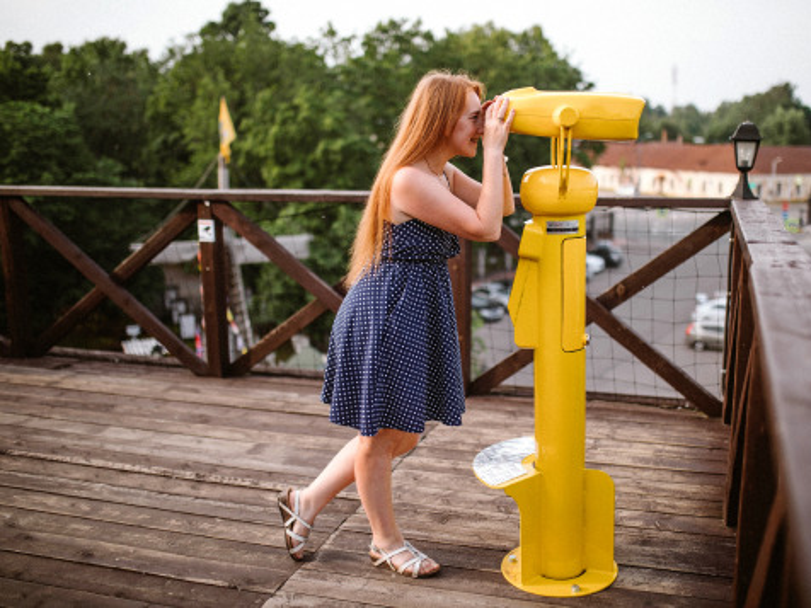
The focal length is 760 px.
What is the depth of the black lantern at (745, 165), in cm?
347.7
